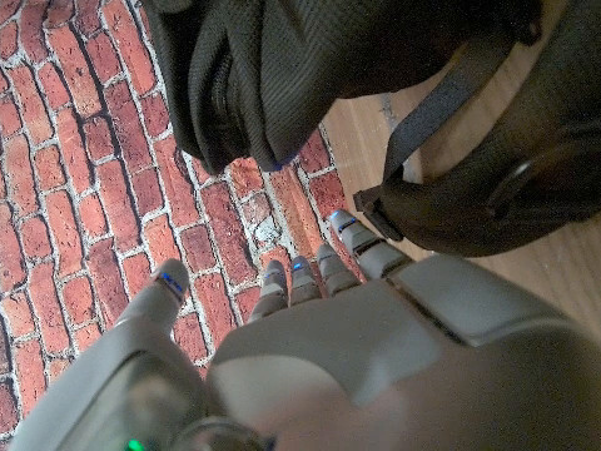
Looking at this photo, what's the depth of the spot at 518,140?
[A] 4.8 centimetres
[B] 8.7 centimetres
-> [B]
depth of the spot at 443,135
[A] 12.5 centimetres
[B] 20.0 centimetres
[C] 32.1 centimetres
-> [B]
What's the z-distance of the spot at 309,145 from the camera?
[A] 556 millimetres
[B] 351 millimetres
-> [A]
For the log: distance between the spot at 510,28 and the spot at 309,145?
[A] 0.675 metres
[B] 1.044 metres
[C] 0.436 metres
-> [C]
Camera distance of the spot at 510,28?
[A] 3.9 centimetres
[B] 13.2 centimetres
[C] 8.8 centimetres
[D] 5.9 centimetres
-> [B]
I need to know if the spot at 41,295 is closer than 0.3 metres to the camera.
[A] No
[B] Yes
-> [A]
